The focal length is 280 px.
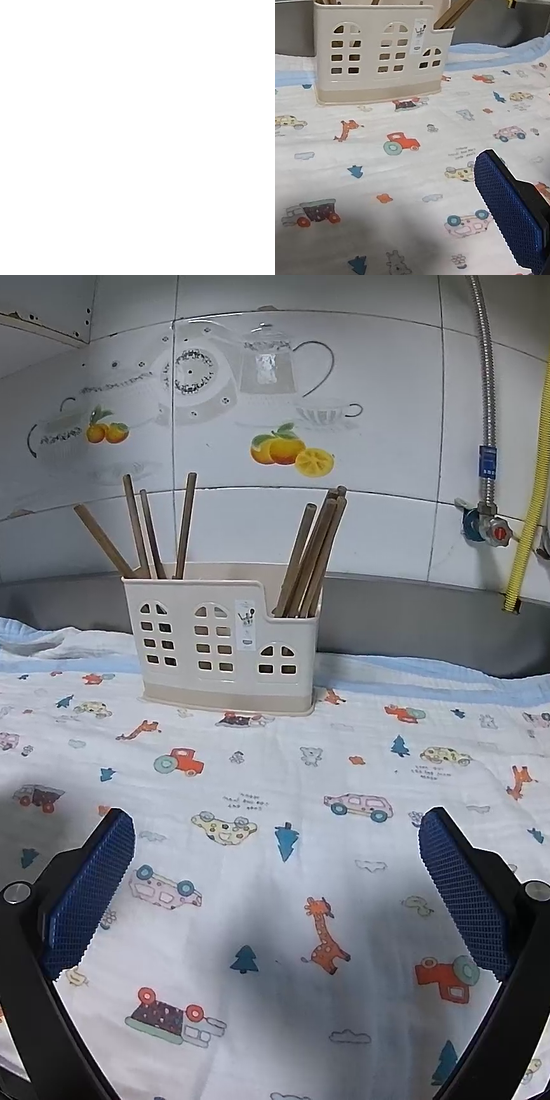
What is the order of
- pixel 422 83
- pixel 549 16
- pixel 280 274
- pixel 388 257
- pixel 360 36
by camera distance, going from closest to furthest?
pixel 280 274 → pixel 388 257 → pixel 360 36 → pixel 422 83 → pixel 549 16

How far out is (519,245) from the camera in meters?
0.084

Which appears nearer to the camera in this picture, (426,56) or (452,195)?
(452,195)

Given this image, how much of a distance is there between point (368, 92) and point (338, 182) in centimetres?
14.7

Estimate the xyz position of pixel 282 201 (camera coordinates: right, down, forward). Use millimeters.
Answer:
(-121, 67, 251)

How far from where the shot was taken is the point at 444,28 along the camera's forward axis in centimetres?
36.5

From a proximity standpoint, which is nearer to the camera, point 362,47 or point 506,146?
point 362,47

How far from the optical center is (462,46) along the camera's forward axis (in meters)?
0.567

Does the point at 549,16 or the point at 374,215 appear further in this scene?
the point at 549,16

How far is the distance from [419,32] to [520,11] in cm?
40.0

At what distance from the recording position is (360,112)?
37.3 centimetres

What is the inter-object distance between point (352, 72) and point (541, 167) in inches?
11.09

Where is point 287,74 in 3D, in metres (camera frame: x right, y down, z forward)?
(-0.191, -0.093, 0.395)

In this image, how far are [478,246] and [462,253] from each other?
0.018 m

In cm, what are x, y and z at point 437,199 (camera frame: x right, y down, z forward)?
(2.7, 6.6, 29.2)

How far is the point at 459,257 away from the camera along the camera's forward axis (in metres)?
0.246

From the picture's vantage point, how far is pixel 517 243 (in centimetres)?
8.5

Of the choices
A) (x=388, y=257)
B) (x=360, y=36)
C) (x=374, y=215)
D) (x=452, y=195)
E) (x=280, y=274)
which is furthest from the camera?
(x=360, y=36)

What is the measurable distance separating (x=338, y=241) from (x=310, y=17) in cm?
33.2

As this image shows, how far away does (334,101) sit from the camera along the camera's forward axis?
1.228ft

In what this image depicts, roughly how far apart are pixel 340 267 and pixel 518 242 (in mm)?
179

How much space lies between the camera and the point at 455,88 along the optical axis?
0.456 meters

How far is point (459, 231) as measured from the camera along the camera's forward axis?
0.268 metres
